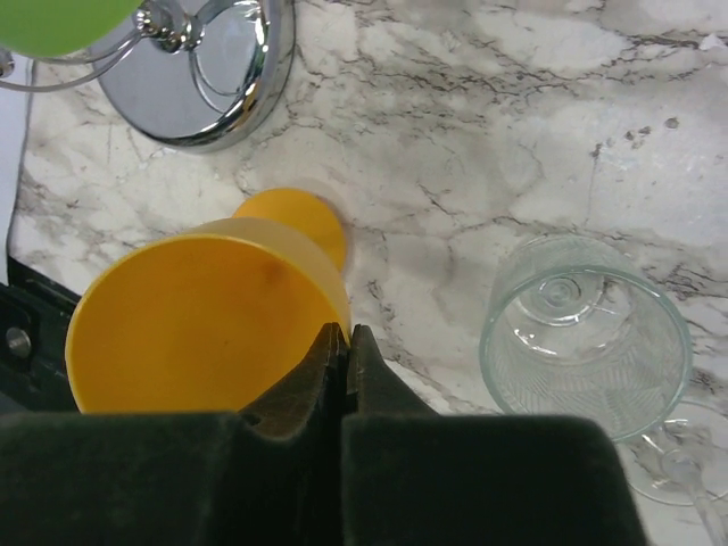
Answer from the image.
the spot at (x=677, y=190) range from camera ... 227mm.
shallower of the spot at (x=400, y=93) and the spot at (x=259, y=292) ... The spot at (x=259, y=292).
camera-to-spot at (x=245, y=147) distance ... 296mm.
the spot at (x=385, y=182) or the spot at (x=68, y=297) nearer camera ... The spot at (x=385, y=182).
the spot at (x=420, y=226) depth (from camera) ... 273mm.
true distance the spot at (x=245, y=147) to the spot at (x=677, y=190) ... 254mm.
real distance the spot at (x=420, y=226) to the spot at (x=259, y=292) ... 124mm.
